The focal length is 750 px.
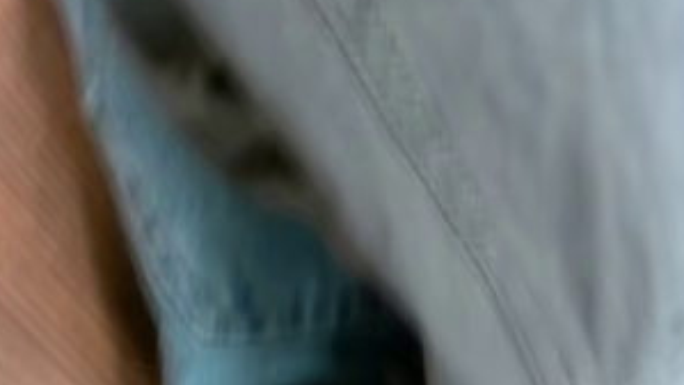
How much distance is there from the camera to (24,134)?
198 millimetres

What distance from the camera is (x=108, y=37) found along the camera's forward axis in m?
0.168

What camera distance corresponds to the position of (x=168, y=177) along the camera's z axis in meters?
0.173

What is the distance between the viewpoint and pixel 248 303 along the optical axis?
18.4cm

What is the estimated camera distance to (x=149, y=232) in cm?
17.6

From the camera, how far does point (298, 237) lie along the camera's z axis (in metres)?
0.181

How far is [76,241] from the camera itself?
0.689ft
